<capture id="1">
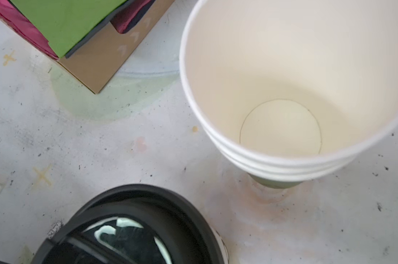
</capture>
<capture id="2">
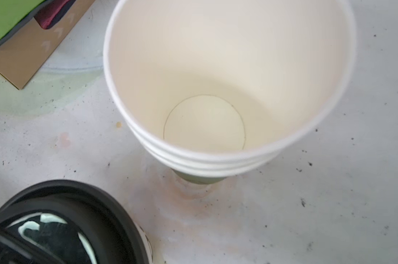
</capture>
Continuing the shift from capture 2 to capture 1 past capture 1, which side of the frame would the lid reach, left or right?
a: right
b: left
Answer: a
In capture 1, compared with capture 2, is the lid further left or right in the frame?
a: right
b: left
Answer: a
